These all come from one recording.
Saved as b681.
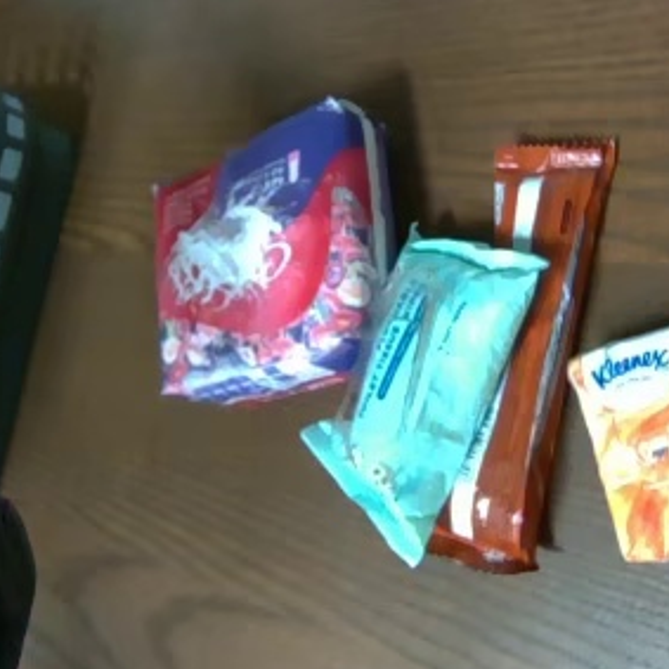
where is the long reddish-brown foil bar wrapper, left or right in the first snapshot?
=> Right
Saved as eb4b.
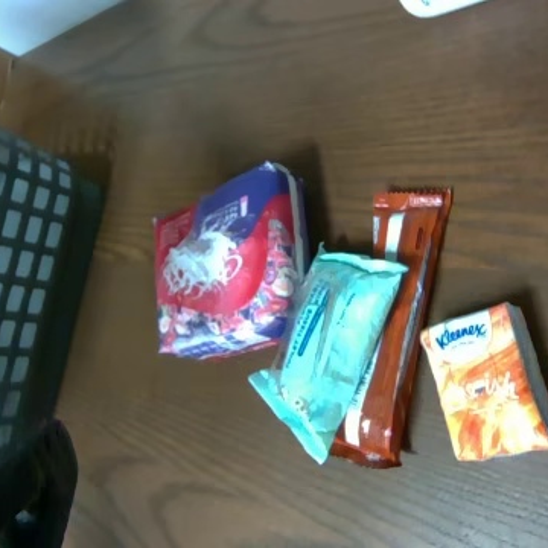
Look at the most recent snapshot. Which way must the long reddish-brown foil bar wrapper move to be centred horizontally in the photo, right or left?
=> Left
